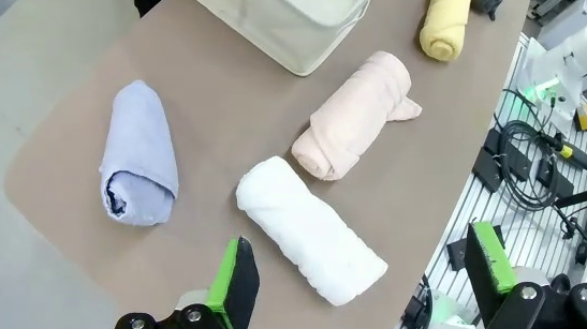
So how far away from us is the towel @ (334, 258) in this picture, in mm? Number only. 460
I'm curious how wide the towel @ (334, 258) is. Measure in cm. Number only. 8.3
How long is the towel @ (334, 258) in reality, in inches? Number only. 8.2
